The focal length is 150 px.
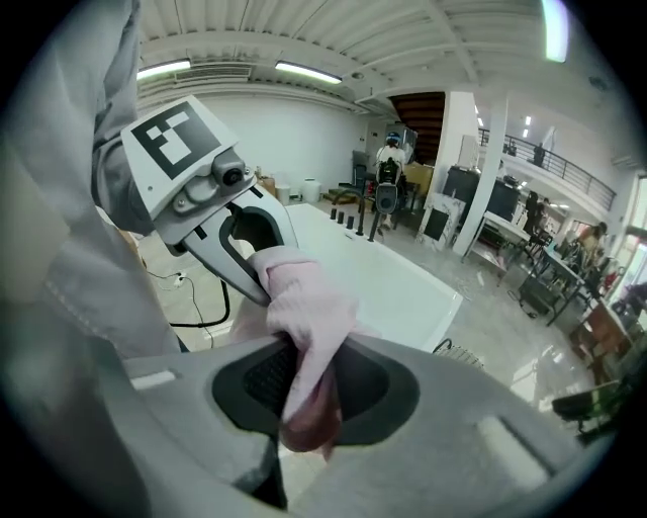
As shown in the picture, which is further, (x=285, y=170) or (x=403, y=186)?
(x=285, y=170)

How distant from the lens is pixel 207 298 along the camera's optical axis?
112.9 centimetres

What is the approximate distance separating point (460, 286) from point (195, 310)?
8.825 feet

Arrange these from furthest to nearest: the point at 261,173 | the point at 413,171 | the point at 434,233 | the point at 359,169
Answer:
the point at 359,169 → the point at 261,173 → the point at 413,171 → the point at 434,233

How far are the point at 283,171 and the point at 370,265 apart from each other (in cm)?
352.0

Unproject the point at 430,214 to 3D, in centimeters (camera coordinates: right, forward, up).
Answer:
(163.0, 193.1, 59.9)

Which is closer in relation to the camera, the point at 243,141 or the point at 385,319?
the point at 385,319

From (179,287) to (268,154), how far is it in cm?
326.2

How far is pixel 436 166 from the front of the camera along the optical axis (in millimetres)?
2087

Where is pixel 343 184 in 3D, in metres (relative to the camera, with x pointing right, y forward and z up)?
(0.722, 4.453, 2.200)

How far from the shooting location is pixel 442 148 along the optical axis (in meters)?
1.88

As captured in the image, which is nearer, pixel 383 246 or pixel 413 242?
pixel 383 246

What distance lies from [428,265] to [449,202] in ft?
3.05

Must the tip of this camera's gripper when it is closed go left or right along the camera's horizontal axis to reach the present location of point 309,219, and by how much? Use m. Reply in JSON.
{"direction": "left", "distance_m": 0.086}

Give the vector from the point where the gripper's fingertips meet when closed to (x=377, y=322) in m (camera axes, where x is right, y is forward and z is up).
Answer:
(0.366, 0.767, -0.364)

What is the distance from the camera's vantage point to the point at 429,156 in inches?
125.23

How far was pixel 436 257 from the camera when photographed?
187.4 centimetres

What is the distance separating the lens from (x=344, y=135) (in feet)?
11.87

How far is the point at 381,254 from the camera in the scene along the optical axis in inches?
33.14

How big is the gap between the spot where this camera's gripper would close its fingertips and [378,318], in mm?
915

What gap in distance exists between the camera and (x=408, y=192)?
2.51 metres

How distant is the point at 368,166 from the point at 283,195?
302.1cm

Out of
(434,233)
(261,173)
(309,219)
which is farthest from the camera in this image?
(261,173)

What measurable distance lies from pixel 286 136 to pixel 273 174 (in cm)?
100.4

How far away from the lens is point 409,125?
277.7cm

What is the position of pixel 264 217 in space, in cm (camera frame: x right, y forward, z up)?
(-5.8, 15.3, 4.1)

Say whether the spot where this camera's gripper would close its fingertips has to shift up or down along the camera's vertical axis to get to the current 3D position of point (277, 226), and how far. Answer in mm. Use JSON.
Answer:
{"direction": "up", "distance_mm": 83}
